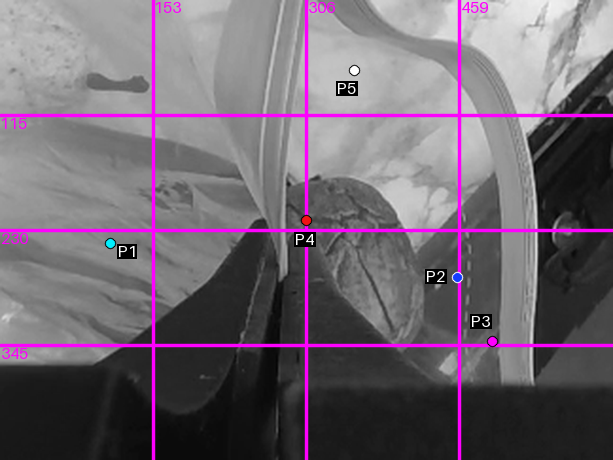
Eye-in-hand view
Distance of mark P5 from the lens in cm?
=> 41.3
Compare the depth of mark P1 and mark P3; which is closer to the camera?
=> mark P1
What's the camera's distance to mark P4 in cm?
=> 23.6
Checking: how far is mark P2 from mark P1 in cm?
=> 25.4
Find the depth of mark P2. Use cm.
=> 48.3
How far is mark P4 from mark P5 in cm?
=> 19.9
